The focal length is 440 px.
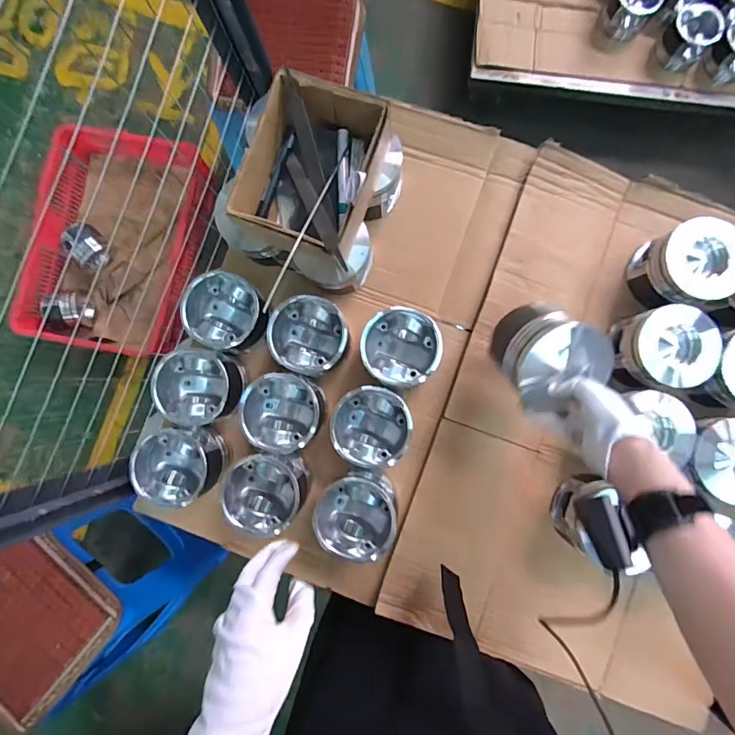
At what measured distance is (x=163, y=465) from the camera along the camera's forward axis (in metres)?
0.666

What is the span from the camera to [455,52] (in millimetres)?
1400

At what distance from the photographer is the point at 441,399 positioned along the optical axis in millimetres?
682

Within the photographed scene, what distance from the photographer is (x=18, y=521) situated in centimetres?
50.1

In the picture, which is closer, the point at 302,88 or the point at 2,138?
the point at 302,88

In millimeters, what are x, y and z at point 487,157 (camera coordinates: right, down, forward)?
(195, -339, 707)

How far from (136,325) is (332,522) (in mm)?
1054

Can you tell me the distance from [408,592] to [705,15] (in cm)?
147.7

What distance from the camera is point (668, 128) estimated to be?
1312 mm

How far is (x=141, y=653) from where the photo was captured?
1335mm

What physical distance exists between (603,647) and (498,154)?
0.779 metres

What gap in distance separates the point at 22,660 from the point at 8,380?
3.145ft

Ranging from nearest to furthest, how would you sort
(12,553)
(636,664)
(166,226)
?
(636,664), (12,553), (166,226)

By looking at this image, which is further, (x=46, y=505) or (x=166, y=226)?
(x=166, y=226)

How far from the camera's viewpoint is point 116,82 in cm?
133.5

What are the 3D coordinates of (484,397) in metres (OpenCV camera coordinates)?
(0.181, 0.046, 0.677)

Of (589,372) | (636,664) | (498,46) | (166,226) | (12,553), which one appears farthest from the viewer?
(166,226)

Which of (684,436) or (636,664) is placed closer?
(684,436)

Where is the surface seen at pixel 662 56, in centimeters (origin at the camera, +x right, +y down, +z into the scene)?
(76.6, -80.8, 113.7)

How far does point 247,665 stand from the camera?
0.359m

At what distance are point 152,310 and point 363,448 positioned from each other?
103.9 centimetres

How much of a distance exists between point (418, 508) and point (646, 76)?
1.273 m

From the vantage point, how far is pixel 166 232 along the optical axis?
1.302 m
